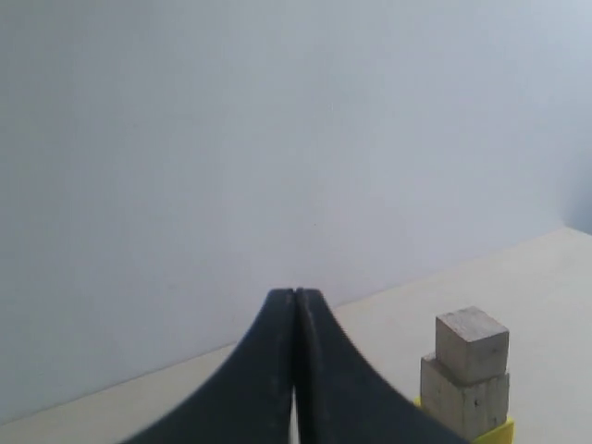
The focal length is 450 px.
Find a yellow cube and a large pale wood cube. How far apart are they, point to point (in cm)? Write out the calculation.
Yellow cube: pixel (506, 430), depth ≈ 37.8 cm
Large pale wood cube: pixel (472, 339), depth ≈ 34.1 cm
Difference across the image ≈ 9.5 cm
Depth difference = 37.8 - 34.1 = 3.7 cm
Distance = √(difference across the image² + depth difference²) = √(9.5² + 3.7²) = 10.2 cm
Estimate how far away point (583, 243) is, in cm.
96.3
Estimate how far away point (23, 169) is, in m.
0.53
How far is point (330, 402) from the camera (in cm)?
6.8
